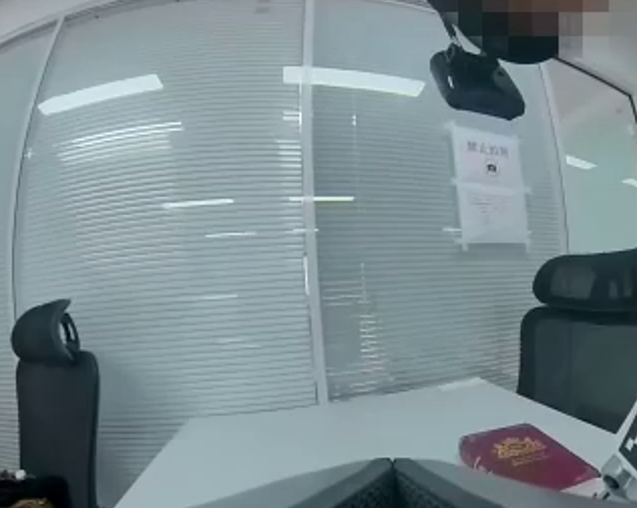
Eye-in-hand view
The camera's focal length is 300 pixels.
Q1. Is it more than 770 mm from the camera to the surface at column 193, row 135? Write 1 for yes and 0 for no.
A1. 1

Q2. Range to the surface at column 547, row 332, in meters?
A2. 0.672

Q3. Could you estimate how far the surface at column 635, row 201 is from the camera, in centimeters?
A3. 114.5

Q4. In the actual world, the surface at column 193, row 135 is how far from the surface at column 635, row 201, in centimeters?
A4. 214.6

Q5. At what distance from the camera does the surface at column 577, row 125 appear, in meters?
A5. 1.154

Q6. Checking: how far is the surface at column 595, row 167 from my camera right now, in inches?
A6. 44.7

